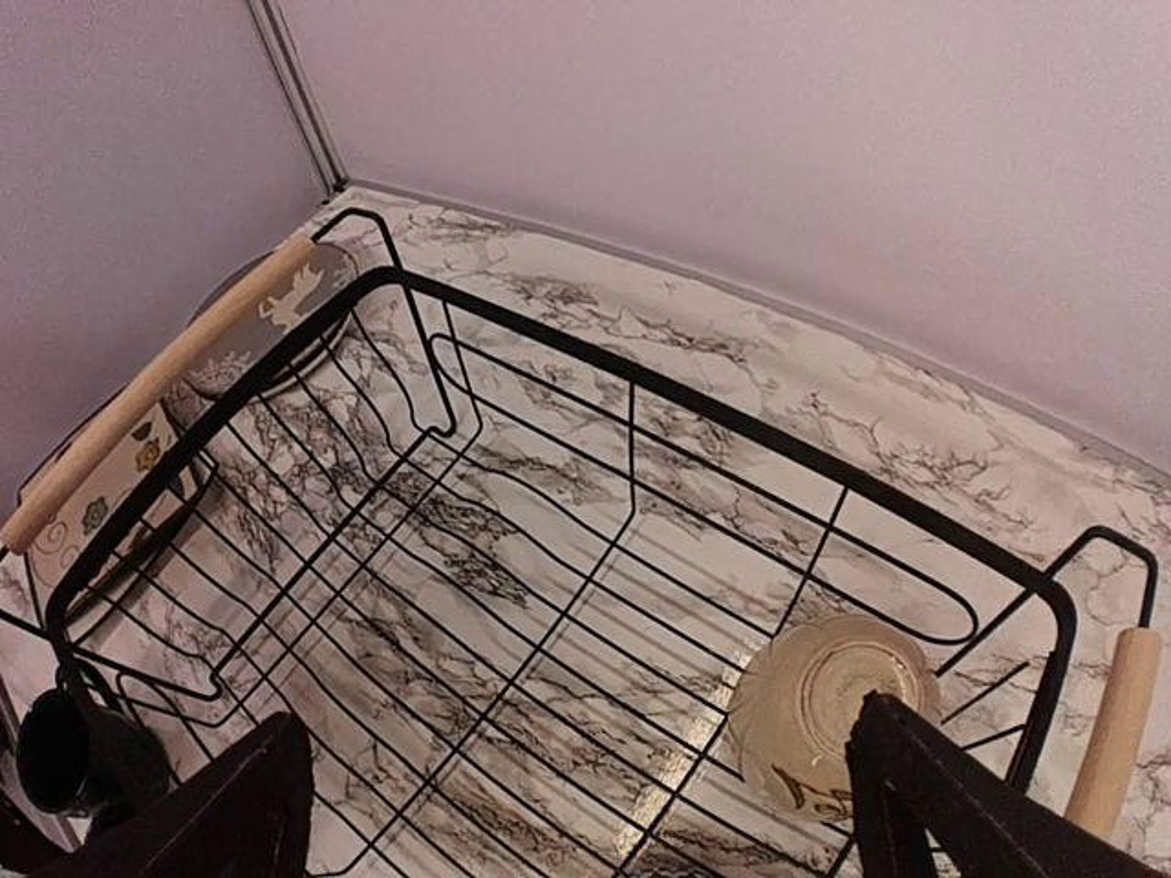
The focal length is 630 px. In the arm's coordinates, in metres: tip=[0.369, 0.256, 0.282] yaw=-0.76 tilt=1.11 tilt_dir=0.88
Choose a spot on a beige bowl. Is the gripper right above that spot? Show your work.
Beige bowl: at (802, 686)
Where the gripper would land: (640, 817)
Gap right in the image ≈ 0.081 m
Gap up in the image ≈ 0.050 m
Image right, in the arm's axes = (cos(yaw), sin(yaw)) = (cos(-0.76), sin(-0.76)) = (0.725, -0.689)
Image up, in the arm's axes = (-sin(yaw), cos(yaw)) = (0.689, 0.725)
Move = gap right * image right + gap up * image up = 0.081 * (0.725, -0.689) + 0.050 * (0.689, 0.725) = (0.093, -0.020) m
Goal = tip + move = (0.369, 0.256) + (0.093, -0.020) = (0.462, 0.236) m
Length of the move = sqrt(0.093^2 + (-0.020)^2) = 0.095 m
Lined up (within 0.02 m)? 0.095 >= 0.02, so no
